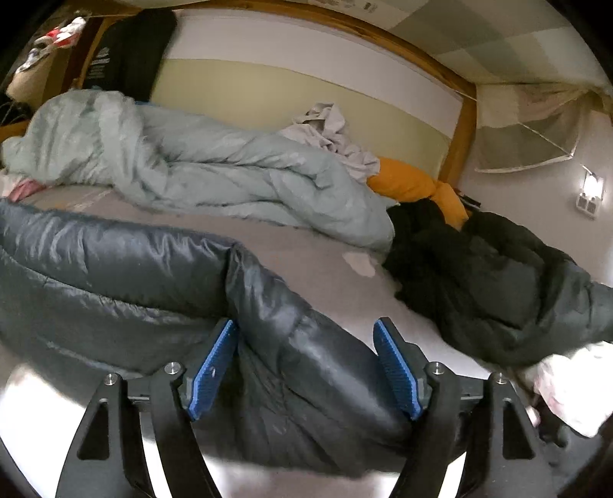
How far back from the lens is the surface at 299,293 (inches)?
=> about 16.3 in
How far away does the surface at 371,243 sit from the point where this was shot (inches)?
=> about 27.2 in
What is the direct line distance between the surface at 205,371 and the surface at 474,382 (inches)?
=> about 3.9 in
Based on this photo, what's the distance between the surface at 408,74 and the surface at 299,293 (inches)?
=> about 43.0 in
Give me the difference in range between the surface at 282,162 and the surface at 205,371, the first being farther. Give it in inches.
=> about 20.4 in
